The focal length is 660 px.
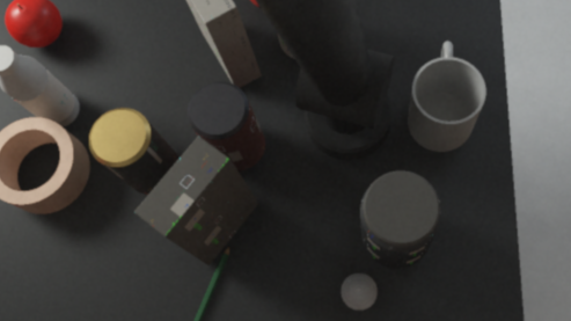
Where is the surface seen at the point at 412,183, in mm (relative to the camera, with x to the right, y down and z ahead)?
(124, 23, 632)

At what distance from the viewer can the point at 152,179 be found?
75.1 cm

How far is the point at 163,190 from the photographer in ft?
2.04

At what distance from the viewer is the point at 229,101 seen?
696 mm

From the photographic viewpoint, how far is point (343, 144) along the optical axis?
29.86 inches

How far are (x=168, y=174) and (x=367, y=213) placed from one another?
0.631ft

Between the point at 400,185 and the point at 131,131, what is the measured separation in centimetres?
28.5

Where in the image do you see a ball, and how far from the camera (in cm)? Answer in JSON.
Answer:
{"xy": [359, 291], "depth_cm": 70.1}

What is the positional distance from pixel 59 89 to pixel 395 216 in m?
0.43

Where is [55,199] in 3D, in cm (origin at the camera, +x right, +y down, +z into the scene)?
(-26.7, 4.6, 78.5)

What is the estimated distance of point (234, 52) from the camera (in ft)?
2.48

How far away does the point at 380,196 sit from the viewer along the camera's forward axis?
63.2 centimetres

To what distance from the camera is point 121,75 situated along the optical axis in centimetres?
86.0

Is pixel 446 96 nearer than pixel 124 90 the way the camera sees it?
Yes

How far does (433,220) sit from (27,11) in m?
0.56

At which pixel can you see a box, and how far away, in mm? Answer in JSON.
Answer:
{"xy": [214, 14], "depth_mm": 679}

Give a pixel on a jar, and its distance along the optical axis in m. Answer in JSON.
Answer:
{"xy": [399, 219], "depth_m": 0.623}

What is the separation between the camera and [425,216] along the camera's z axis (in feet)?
2.04
